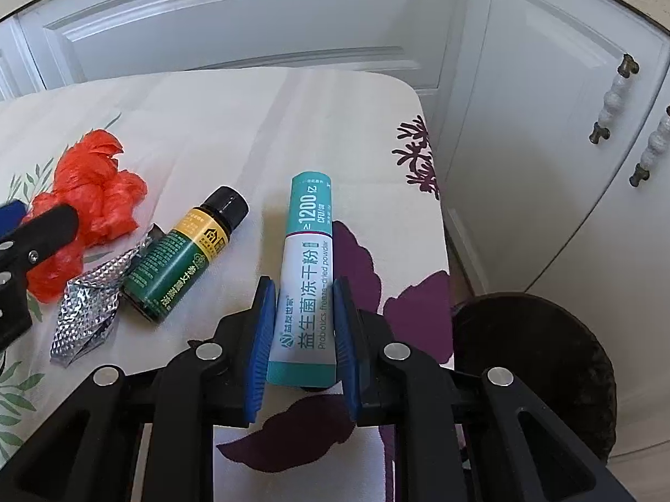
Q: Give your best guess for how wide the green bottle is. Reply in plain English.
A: Somewhere near 2.3 cm.
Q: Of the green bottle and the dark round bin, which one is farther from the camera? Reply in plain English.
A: That would be the dark round bin.
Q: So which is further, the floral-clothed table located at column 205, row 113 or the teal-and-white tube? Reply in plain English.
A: The floral-clothed table is further.
